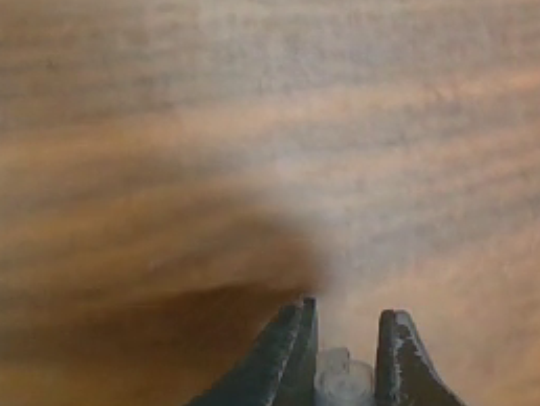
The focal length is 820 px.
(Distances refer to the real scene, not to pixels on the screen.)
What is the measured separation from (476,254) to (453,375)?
29 millimetres

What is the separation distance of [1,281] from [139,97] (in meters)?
0.04

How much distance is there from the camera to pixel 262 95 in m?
0.15

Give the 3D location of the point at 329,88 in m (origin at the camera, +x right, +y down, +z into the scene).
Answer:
(0.012, -0.022, 0.158)

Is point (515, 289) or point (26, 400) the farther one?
point (515, 289)

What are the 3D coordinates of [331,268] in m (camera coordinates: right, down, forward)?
(0.013, 0.013, 0.167)

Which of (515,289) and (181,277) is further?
(515,289)

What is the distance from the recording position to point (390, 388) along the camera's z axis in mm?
103

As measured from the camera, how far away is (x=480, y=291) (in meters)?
0.18

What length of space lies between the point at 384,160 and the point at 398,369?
64 mm

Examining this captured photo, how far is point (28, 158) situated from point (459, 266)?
9.0 centimetres

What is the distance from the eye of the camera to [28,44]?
142 millimetres

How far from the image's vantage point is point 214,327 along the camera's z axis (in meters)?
0.16

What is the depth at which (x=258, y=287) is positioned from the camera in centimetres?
16.4

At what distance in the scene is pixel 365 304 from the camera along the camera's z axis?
17.2 centimetres

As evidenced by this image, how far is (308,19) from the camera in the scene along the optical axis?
154mm

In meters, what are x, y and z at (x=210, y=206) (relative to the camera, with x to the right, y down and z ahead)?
(-0.011, 0.001, 0.157)

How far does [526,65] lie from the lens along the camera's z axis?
0.17 meters
